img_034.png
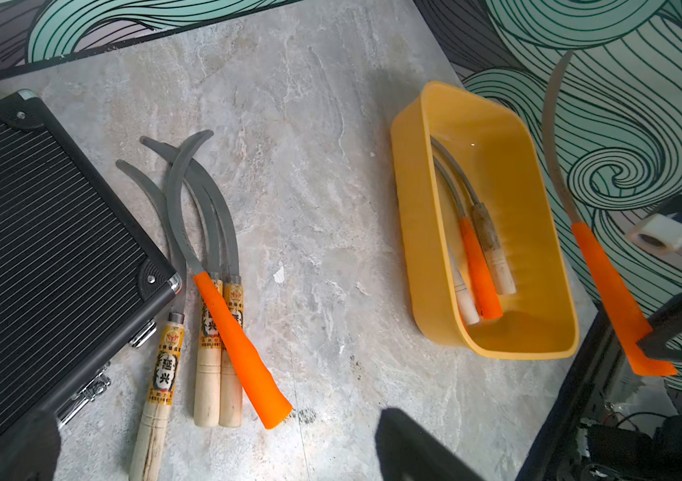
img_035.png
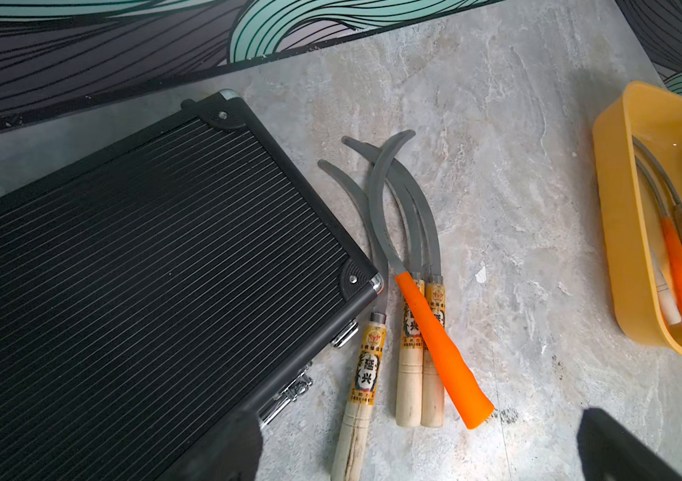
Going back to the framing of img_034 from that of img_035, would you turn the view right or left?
right
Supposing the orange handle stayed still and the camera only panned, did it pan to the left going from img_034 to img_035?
yes
